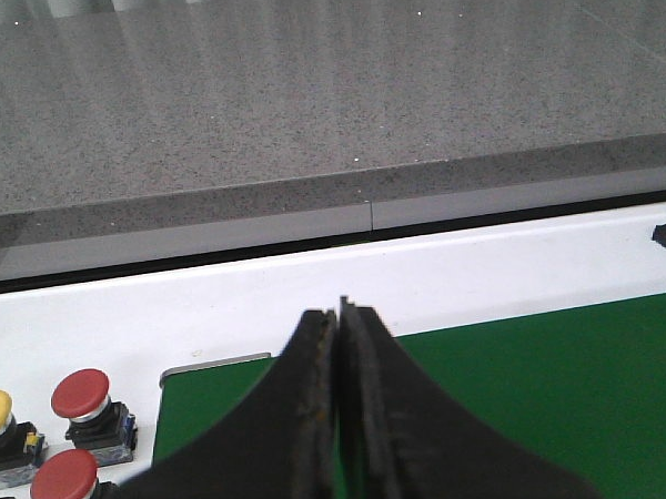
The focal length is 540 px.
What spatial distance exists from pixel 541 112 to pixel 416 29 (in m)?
0.296

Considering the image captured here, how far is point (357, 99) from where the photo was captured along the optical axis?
63.1 centimetres

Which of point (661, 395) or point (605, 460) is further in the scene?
point (661, 395)

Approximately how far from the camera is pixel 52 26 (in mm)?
938

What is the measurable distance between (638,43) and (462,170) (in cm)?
35.5

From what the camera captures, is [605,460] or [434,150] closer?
[605,460]

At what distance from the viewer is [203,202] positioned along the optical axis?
0.524 m

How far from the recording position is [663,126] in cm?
52.9

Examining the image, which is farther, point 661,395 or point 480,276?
point 480,276

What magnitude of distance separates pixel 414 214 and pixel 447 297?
105 mm

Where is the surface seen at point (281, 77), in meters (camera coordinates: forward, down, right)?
(0.699, -0.225, -0.067)

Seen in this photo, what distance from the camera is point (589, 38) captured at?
0.707 m

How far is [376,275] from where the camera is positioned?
0.544m

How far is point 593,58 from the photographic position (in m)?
0.662

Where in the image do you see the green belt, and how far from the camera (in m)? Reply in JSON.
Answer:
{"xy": [534, 365], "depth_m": 0.371}

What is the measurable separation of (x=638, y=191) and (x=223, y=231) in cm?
44.5

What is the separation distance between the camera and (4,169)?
0.572 meters

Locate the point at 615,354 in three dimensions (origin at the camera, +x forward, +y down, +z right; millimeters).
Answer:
(371, 70, 189)
